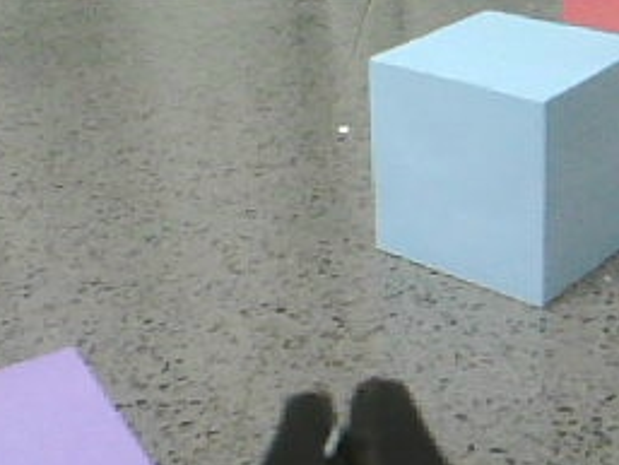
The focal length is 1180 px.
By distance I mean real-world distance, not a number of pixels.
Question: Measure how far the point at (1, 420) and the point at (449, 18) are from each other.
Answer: 419 mm

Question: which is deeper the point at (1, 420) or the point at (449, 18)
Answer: the point at (449, 18)

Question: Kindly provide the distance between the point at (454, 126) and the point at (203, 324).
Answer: 87 mm

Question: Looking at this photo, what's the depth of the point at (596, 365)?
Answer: 297 mm

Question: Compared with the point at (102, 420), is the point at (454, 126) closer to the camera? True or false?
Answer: false

